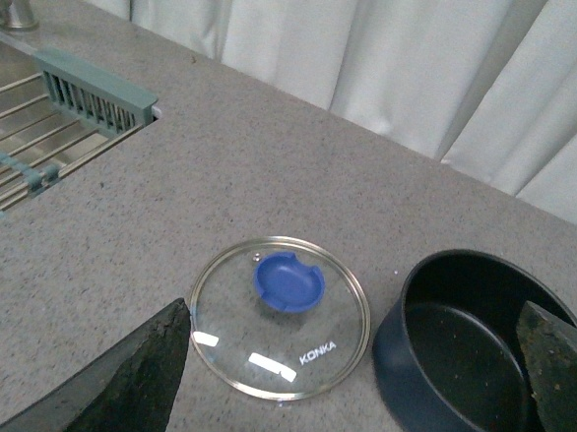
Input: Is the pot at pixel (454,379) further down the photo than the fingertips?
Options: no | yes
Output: yes
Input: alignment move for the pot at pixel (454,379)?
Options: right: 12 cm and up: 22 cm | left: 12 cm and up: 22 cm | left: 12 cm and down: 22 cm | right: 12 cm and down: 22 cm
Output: right: 12 cm and down: 22 cm
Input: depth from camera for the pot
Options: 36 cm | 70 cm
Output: 36 cm
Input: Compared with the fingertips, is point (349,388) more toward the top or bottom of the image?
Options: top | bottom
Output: bottom
